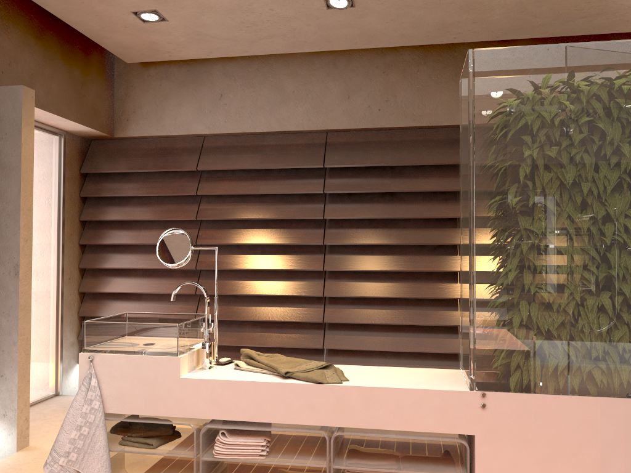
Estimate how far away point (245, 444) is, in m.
2.097
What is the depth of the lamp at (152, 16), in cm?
328.6
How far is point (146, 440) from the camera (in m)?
2.228
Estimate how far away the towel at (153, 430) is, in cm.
229.4
